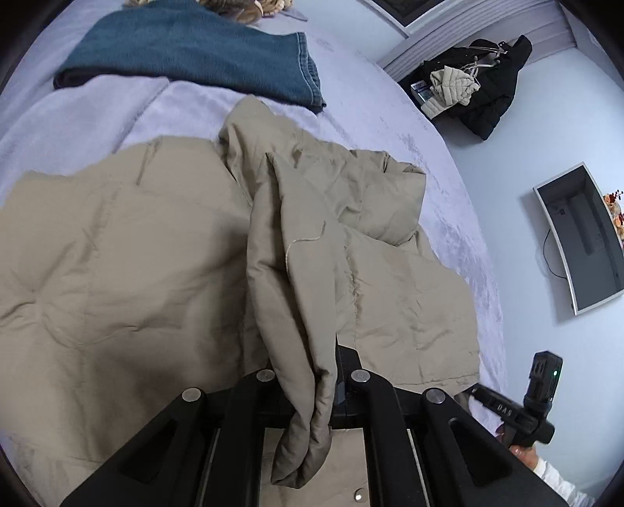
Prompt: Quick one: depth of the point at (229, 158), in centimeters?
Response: 17

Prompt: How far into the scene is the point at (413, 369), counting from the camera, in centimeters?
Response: 20

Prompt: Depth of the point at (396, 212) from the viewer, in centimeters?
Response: 24

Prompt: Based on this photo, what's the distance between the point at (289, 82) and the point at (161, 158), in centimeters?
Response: 27

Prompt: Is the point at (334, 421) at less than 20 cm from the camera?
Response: yes

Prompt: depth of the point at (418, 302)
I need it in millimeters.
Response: 232

